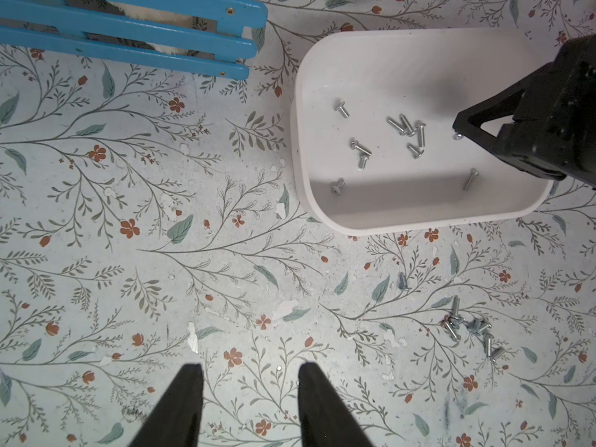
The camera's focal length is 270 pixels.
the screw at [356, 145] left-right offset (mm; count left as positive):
-107
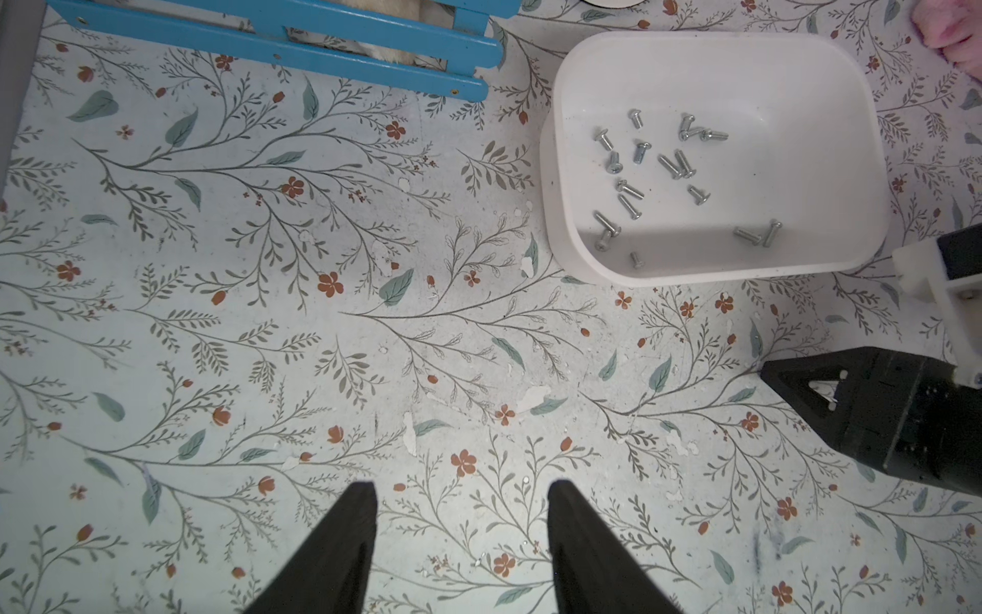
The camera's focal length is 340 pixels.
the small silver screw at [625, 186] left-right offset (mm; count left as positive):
-132
